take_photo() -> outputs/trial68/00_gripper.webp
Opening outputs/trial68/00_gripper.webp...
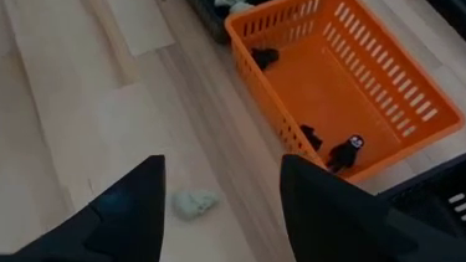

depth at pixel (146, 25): 37.3 cm
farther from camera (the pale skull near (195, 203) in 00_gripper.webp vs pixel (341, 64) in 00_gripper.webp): Pixel (341, 64) in 00_gripper.webp
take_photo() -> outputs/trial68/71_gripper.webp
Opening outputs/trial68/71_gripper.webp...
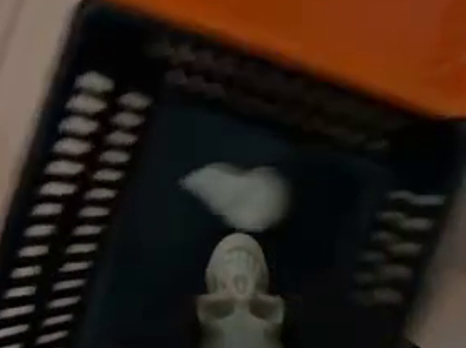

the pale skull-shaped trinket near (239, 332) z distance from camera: 10.2 cm
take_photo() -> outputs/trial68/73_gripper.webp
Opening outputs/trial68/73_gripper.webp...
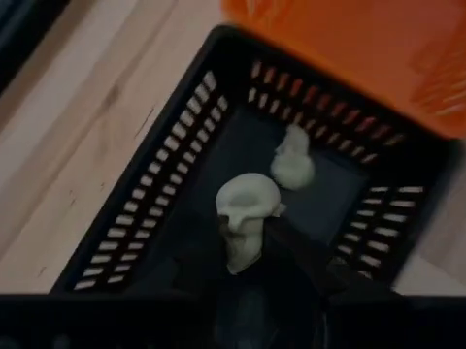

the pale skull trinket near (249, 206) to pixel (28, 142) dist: 16.5 cm
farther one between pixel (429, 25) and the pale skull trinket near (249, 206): Pixel (429, 25)
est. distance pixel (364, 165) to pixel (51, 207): 18.4 cm
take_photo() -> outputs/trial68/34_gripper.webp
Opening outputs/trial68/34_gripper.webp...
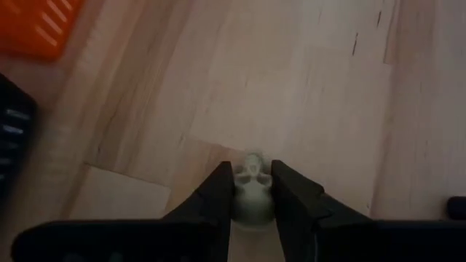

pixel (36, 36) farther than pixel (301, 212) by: 4.3 cm
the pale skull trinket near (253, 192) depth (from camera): 9.0 cm
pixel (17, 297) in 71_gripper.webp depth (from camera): 16.3 cm
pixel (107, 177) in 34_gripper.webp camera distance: 10.9 cm
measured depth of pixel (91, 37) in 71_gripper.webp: 15.0 cm
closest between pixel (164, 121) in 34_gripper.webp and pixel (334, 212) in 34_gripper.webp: Pixel (334, 212) in 34_gripper.webp
